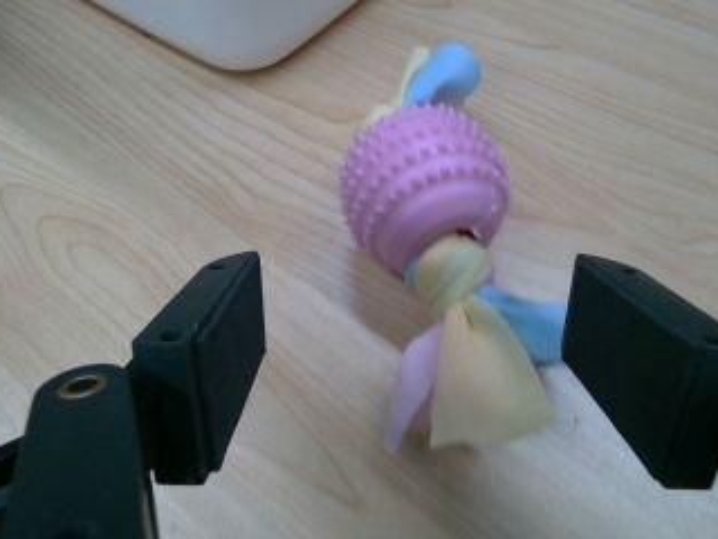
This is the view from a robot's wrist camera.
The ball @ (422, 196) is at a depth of 14.4 cm.
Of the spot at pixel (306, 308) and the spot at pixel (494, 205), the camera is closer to the spot at pixel (494, 205).
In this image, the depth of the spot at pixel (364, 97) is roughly 23.6 cm.
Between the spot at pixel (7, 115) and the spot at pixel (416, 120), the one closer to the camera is the spot at pixel (416, 120).
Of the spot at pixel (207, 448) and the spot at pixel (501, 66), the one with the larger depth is the spot at pixel (501, 66).
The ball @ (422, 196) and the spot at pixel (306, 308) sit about 6.5 cm from each other.
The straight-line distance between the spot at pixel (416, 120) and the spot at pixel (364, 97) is 9.0 cm.
